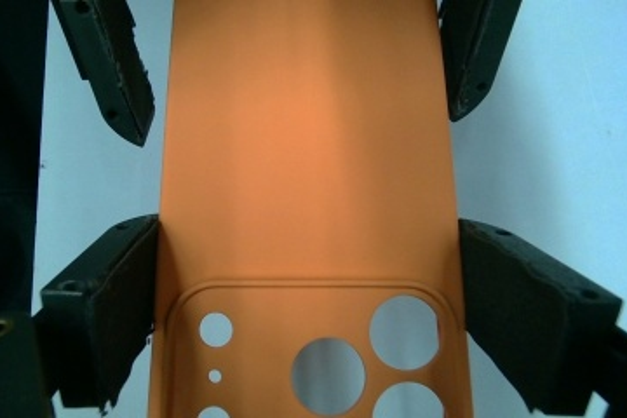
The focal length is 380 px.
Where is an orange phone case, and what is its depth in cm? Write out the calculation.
Location: (310, 220)
Edges: (161, 209), (455, 209)
Size in pixels = 455 - 161 = 294 px
Real size ≈ 6.5 cm
Depth = focal length · real size / size in pixels = 380 · 6.5 / 294 = 8.4 cm
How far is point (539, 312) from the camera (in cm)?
6.0
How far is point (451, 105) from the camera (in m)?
0.109
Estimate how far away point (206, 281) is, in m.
0.080
